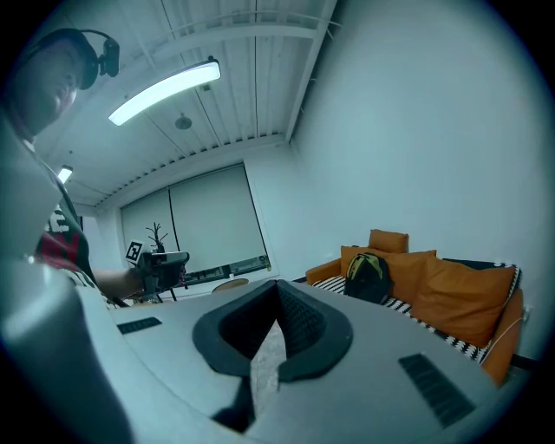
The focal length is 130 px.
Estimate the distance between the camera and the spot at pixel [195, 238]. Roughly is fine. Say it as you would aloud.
two hundred sixteen centimetres
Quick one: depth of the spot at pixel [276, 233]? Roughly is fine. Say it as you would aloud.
two hundred seventeen centimetres
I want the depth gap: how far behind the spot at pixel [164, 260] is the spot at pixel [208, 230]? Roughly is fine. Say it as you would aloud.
one hundred ninety-two centimetres
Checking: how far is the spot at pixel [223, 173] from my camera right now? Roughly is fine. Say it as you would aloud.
two hundred thirty-one centimetres
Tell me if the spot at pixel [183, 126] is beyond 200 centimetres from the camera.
nope
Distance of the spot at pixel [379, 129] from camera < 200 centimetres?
yep
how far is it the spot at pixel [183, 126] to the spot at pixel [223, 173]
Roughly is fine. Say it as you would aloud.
one hundred twenty-six centimetres
